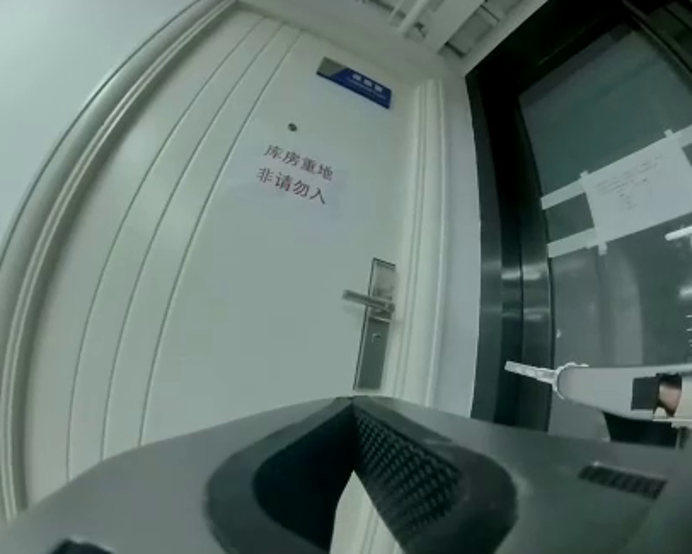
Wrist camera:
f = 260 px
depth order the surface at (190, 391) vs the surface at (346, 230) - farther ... the surface at (346, 230)
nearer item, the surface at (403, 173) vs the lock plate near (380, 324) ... the lock plate near (380, 324)
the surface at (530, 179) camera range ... 772 mm
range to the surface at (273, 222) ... 592 mm
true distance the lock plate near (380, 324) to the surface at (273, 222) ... 361 mm
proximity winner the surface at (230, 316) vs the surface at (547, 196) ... the surface at (230, 316)
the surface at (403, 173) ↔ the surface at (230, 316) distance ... 647 mm
